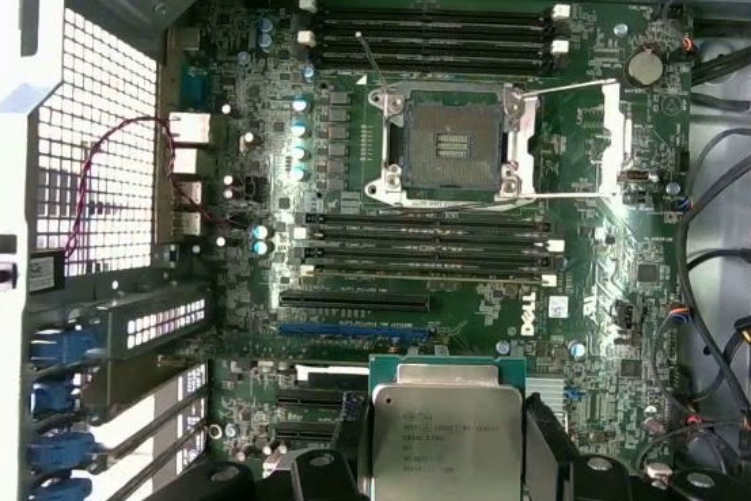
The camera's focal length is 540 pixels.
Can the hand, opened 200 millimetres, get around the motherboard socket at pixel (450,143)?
yes
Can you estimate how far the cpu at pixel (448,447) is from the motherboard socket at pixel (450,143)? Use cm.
~20.8 centimetres
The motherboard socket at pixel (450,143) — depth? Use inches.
~12.8 inches
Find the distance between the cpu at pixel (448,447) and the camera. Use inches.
~6.0 inches
